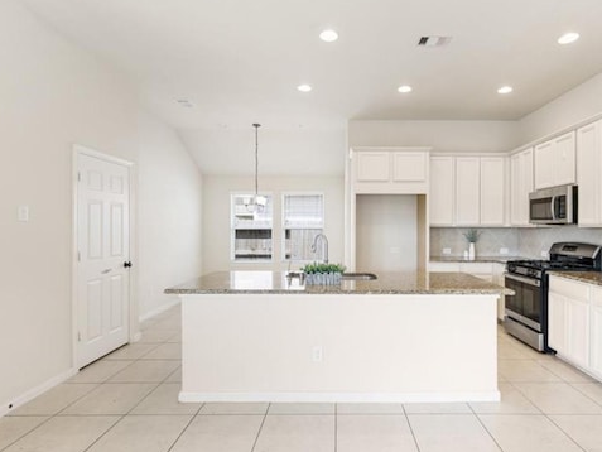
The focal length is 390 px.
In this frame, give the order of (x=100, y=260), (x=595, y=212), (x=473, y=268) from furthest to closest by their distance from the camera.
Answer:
(x=473, y=268)
(x=100, y=260)
(x=595, y=212)

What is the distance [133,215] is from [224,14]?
2584mm

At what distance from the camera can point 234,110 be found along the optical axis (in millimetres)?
5531

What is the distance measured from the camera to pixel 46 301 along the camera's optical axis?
3427mm

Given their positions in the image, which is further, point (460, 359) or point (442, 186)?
point (442, 186)

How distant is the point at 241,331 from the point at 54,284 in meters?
1.72

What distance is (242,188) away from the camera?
26.8ft

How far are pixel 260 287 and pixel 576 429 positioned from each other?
2.41 metres

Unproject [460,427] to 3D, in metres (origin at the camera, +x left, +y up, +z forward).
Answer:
(-1.09, -1.37, 2.52)

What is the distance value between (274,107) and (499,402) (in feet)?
14.1

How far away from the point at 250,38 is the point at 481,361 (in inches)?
129

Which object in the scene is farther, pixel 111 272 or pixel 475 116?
pixel 475 116

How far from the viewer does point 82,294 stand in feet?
12.7

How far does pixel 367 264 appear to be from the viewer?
5.92 m

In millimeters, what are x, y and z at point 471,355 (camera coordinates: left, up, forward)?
(-1337, -1012, 2893)

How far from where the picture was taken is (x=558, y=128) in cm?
447

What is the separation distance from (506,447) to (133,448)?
90.6 inches

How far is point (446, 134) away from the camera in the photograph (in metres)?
5.61

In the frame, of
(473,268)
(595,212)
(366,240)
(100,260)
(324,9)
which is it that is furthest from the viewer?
(366,240)

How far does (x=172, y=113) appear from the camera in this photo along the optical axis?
5819mm

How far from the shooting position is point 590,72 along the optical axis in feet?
12.2

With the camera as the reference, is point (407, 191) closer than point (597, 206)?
No

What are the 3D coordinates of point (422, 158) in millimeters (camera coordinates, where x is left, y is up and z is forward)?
(-1671, 925, 5156)
